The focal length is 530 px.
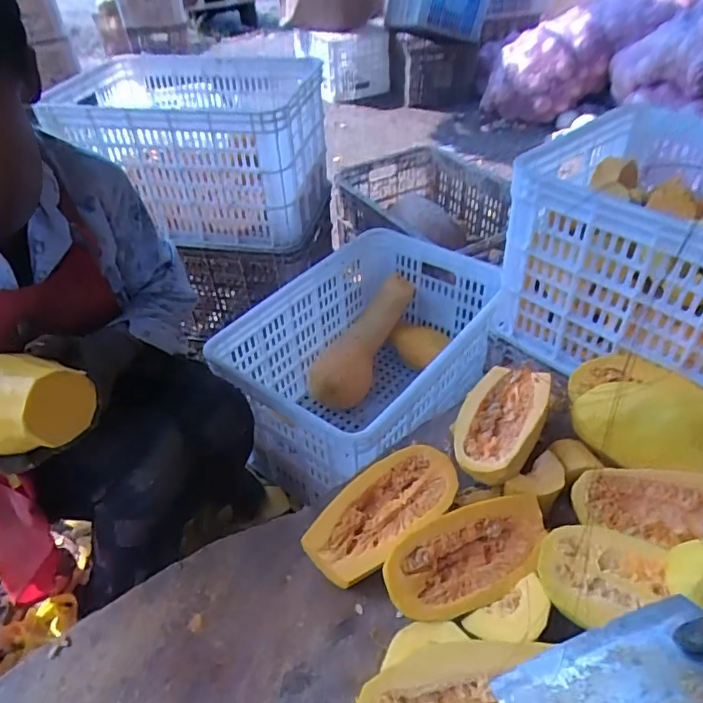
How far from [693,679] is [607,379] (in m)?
0.40

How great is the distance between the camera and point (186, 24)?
2.47 m

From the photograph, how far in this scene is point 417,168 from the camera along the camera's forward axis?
1.70 metres

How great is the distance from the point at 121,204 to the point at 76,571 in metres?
0.62

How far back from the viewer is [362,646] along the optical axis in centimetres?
54.3

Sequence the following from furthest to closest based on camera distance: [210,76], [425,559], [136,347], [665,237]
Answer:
[210,76] > [136,347] > [665,237] > [425,559]

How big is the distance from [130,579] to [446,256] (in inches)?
33.30

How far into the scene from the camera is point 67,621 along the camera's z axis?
2.812 feet

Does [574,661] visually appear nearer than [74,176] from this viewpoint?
Yes

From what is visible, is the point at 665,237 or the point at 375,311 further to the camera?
the point at 375,311

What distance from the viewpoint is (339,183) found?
1464 millimetres

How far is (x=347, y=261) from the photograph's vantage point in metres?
1.21

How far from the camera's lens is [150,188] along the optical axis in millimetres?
1049

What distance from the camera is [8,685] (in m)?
0.53

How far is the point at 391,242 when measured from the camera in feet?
3.96

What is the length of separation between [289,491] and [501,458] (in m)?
0.52

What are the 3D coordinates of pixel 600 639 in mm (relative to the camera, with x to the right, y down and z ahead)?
(202, 233, 430)

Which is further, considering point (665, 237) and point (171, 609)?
point (665, 237)

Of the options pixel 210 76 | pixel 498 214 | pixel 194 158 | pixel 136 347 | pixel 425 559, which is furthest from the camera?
pixel 498 214

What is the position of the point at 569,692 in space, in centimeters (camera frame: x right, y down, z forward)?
(16.2, 25.4, 39.6)

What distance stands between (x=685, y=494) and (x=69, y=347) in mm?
726

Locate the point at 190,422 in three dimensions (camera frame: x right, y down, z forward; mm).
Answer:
(-208, 92, 689)

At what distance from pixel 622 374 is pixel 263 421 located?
562 mm
